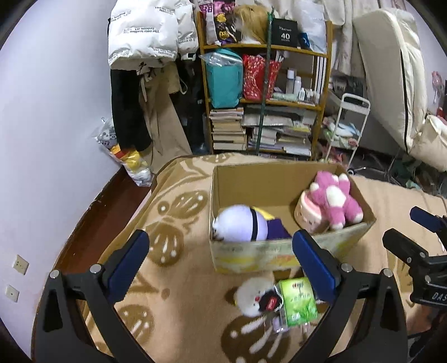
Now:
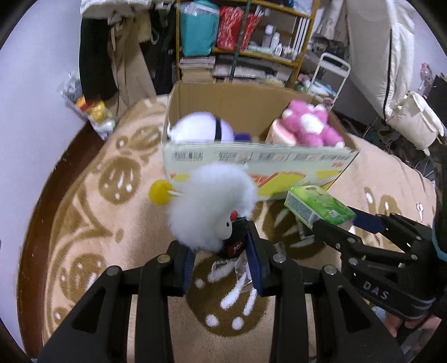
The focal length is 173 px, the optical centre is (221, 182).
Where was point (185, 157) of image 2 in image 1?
[229, 250]
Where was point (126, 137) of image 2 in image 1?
[167, 203]
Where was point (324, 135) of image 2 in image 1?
[346, 208]
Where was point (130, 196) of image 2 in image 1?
[175, 261]
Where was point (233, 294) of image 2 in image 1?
[261, 342]
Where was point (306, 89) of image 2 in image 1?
[331, 133]
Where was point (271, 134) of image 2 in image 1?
[300, 205]
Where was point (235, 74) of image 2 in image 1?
[264, 124]
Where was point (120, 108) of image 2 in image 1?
[155, 157]
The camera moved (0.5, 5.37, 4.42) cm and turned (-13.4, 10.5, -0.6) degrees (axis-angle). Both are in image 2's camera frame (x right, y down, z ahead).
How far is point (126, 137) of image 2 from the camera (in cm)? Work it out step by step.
Same point in image 1: (167, 203)
Lens distortion: too large to triangulate
Depth by eye ≈ 31.8 cm
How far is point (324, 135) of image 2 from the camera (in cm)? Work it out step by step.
Same point in image 1: (346, 208)
Lens distortion: too large to triangulate
Depth by eye ≈ 20.8 cm
